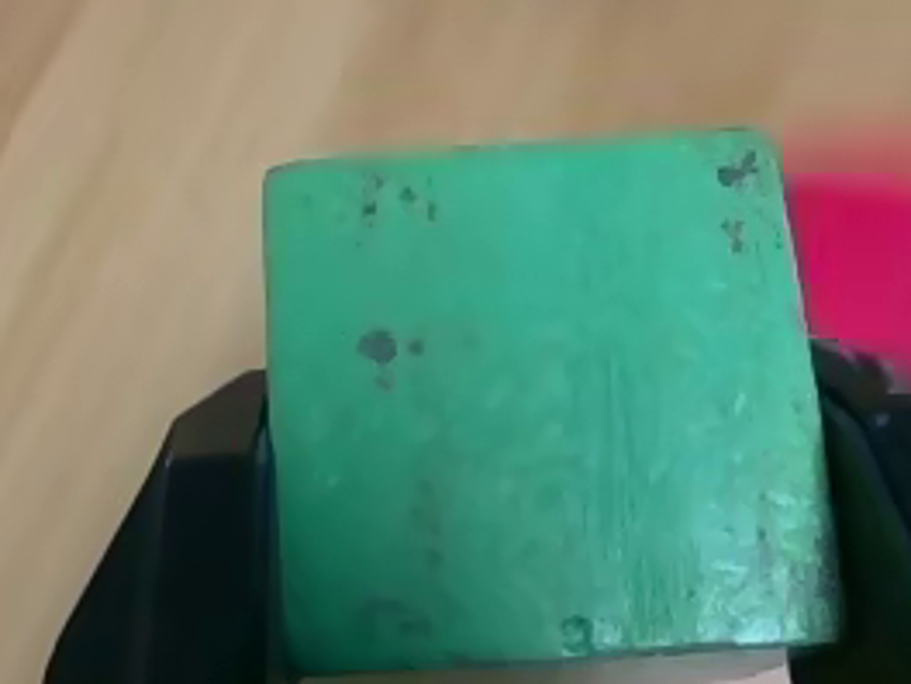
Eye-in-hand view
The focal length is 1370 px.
1. The green block: how wide in millimeters? Answer in JSON.
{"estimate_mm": 40}
